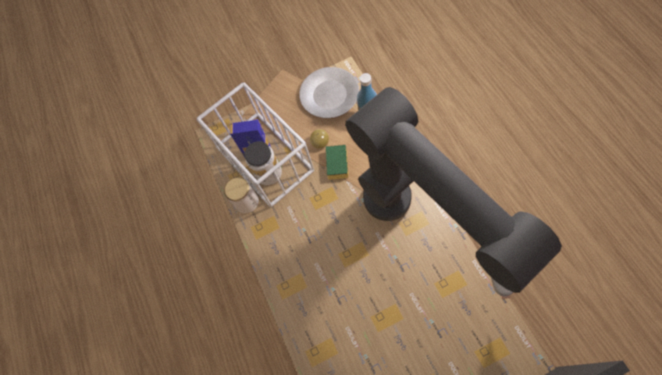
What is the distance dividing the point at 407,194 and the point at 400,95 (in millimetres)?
433

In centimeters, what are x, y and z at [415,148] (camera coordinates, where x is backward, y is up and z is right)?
(-93.2, 8.0, 17.1)

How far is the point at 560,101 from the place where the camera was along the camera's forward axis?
211.7cm

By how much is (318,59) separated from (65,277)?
1.56m

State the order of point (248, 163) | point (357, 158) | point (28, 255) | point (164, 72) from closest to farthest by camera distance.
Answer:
1. point (248, 163)
2. point (357, 158)
3. point (28, 255)
4. point (164, 72)

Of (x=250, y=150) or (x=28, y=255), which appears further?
(x=28, y=255)

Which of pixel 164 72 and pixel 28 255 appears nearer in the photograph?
pixel 28 255

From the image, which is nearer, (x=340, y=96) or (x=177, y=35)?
(x=340, y=96)

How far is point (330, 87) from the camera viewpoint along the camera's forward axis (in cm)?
153.8

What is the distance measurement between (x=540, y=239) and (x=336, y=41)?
5.915ft

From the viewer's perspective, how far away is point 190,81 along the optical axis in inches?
94.43

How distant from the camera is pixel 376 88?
7.399ft

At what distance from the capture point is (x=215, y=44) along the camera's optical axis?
2.48 meters

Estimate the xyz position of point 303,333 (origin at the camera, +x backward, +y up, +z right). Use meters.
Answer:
(-1.246, -0.395, -0.075)

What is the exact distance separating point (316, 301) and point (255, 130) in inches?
20.04

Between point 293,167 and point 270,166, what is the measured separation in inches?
2.70

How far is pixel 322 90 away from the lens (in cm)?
153.8

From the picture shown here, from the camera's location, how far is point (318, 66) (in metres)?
2.35

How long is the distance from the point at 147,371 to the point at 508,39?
7.305ft

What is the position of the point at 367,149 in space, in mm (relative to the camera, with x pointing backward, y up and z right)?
(-1000, 82, 79)

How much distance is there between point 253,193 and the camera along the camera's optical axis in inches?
53.32

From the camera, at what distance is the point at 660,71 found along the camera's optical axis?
2.12 m

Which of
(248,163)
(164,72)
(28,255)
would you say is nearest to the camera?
(248,163)
